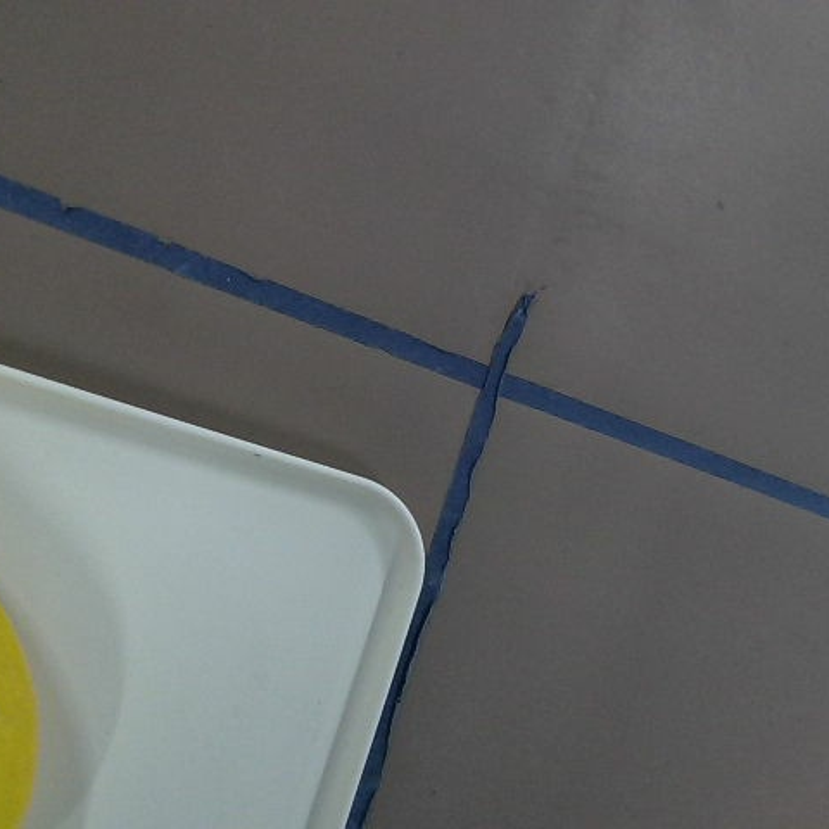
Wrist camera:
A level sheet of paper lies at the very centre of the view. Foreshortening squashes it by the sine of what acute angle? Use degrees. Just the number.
72
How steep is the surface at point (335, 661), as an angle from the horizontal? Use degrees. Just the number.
1
